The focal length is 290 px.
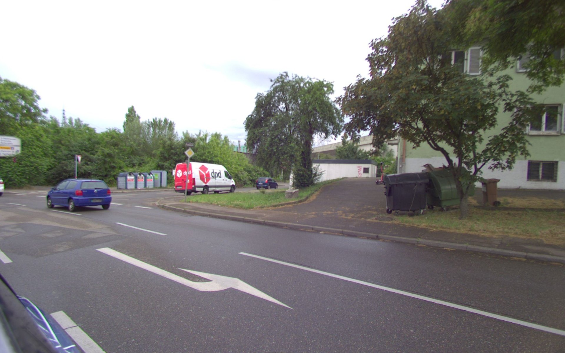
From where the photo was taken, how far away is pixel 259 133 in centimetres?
1813

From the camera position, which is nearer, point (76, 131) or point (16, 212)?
point (16, 212)

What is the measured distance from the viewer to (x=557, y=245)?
6197 millimetres

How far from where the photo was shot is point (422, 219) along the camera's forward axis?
9.29 m

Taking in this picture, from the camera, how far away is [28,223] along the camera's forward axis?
9829 millimetres

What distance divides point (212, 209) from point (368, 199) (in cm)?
713

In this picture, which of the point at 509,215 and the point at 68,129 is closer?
the point at 509,215

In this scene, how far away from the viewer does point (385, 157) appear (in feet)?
176

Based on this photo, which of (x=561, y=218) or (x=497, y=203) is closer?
(x=561, y=218)

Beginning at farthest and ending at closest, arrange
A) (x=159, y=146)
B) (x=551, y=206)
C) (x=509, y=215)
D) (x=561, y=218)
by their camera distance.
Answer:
(x=159, y=146), (x=551, y=206), (x=509, y=215), (x=561, y=218)

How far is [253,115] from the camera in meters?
18.6

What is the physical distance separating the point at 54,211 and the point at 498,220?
677 inches

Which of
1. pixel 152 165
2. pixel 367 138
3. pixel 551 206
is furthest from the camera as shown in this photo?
pixel 367 138

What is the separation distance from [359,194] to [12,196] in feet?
83.0

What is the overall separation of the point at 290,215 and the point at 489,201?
6961mm

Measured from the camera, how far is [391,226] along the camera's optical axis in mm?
8665

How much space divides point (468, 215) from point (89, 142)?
44.0 m

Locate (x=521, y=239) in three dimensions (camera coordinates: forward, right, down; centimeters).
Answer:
(673, 559, 143)

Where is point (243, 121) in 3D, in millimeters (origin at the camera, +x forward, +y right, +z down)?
(18228, -2123, -3241)

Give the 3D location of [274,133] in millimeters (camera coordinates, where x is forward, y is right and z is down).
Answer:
(16243, -193, -2281)

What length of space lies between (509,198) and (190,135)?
117ft

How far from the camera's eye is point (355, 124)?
8957 mm

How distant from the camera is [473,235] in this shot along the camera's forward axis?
730 cm
